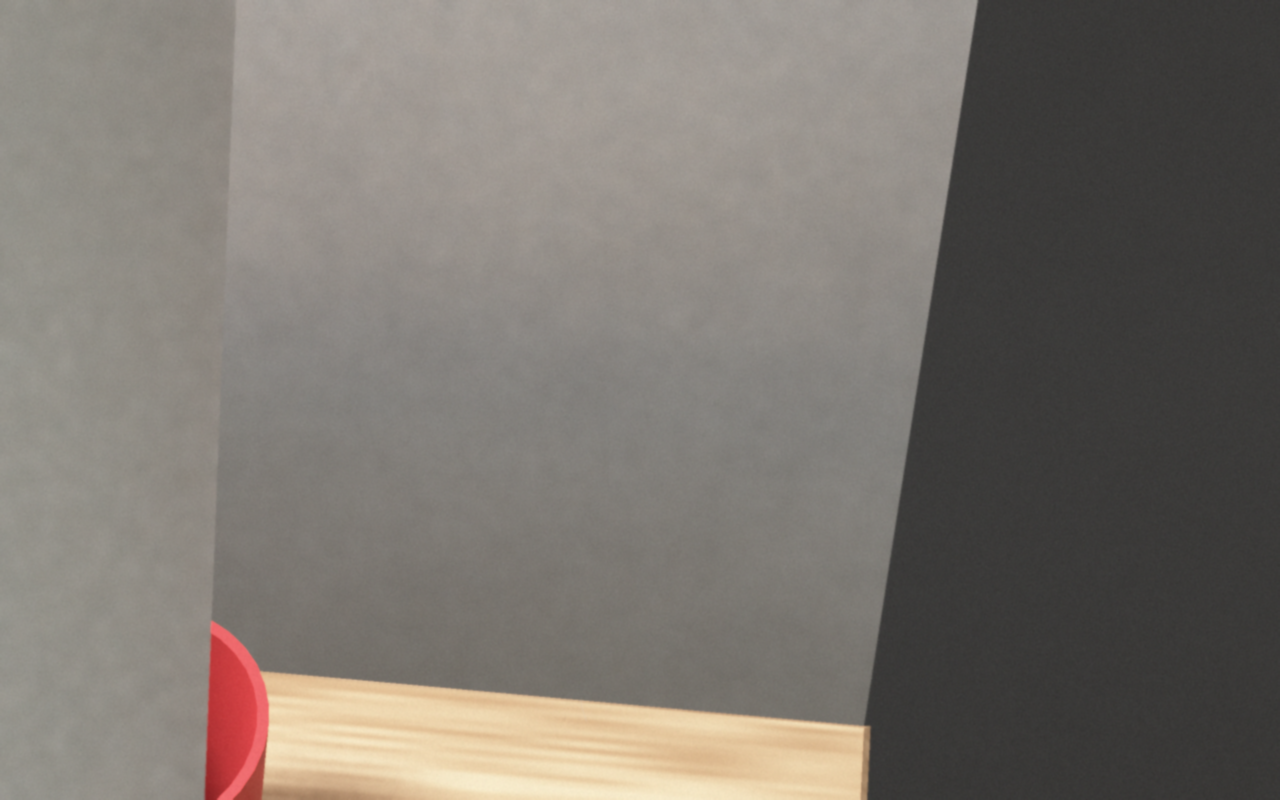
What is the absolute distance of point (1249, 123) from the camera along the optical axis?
201.5 cm

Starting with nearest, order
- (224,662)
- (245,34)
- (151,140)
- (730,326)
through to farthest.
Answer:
(151,140) → (224,662) → (245,34) → (730,326)

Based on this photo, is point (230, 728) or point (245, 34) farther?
point (245, 34)

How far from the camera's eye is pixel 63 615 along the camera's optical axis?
0.276m

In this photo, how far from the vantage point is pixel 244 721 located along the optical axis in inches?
27.43

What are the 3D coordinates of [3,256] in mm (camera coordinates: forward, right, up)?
(238, -57, 13)

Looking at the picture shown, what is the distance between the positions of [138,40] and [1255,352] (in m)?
1.709

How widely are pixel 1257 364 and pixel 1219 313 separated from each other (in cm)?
5.2

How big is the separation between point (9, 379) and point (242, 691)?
451 mm

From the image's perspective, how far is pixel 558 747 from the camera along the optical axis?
0.762 meters

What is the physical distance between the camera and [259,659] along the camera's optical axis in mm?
1017

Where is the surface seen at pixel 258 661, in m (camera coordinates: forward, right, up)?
(1.018, -0.147, -0.101)

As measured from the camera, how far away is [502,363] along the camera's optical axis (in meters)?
0.865

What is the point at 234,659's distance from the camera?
2.255ft

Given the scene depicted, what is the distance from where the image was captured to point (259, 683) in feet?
2.230

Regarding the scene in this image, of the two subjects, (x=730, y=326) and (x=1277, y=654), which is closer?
(x=730, y=326)

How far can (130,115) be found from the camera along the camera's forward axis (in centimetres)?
23.4

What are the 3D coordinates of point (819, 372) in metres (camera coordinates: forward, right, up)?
(0.853, 0.058, 0.009)

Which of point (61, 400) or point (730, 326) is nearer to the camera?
point (61, 400)

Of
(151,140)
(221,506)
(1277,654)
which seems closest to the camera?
(151,140)

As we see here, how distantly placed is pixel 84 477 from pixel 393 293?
22.93 inches

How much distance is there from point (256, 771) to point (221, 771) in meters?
0.062

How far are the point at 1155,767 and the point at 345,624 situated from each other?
80.2 cm
